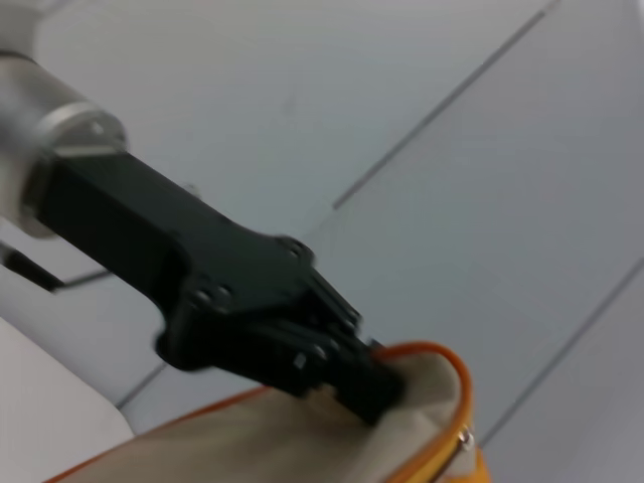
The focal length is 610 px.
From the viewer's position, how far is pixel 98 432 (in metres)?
0.676

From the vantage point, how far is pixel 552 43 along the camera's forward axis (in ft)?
2.918

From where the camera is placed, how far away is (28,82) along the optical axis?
0.210 m

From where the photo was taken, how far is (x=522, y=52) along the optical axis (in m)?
0.892

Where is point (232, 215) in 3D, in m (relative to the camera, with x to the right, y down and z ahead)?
(-0.123, -0.035, 0.782)

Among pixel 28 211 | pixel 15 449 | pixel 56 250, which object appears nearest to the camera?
pixel 28 211

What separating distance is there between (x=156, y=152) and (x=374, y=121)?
301 mm

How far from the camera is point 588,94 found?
85.4 centimetres

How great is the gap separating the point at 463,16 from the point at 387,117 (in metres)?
0.174

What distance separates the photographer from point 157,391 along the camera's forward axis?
77.5 cm

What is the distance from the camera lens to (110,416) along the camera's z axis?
73.3 centimetres

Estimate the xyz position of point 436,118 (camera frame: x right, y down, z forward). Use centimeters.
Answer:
(15.5, -18.1, 88.4)

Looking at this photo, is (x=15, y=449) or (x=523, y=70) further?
(x=523, y=70)

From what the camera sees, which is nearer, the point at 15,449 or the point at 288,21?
the point at 15,449

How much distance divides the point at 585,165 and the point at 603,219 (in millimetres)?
81

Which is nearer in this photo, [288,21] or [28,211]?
[28,211]

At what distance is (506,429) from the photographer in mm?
701

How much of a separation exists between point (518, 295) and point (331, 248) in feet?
0.820

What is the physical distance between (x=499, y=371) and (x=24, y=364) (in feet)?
1.744

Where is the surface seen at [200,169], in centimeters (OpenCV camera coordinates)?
(-15.6, -8.9, 74.2)

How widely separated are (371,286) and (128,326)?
0.312 meters

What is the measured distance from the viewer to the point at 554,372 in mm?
719

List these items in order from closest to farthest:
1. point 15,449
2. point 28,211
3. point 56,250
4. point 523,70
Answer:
1. point 28,211
2. point 15,449
3. point 56,250
4. point 523,70
